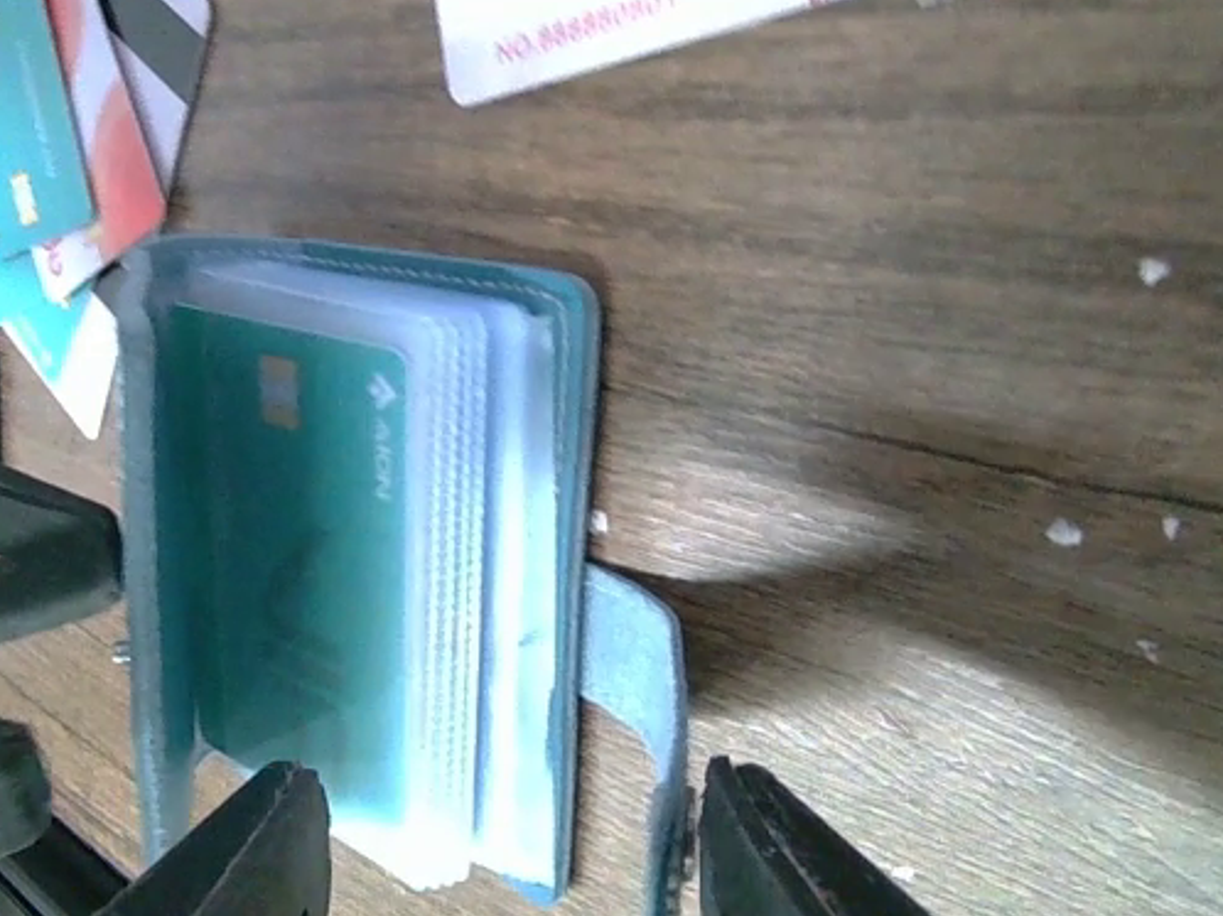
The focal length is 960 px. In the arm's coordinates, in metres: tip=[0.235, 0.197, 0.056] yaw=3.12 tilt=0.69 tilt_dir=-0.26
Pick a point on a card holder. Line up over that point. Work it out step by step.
Card holder: pixel (615, 634)
Spot straight below the gripper: (725, 658)
Error right in the picture ≈ -0.016 m
Error up in the picture ≈ 0.000 m
Picture right, in the arm's axes = (cos(yaw), sin(yaw)) = (cos(3.12), sin(3.12)) = (-1.000, 0.022)
Picture up, in the arm's axes = (-sin(yaw), cos(yaw)) = (-0.022, -1.000)
Move = error right * picture right + error up * picture up = -0.016 * (-1.000, 0.022) + 0.000 * (-0.022, -1.000) = (0.016, 0.000) m
Target = tip + move = (0.235, 0.197) + (0.016, 0.000) = (0.251, 0.197) m
Length of the move = sqrt(0.016^2 + 0.000^2) = 0.016 m
Already lined up (within 0.02 m)? 0.016 < 0.02, so yes
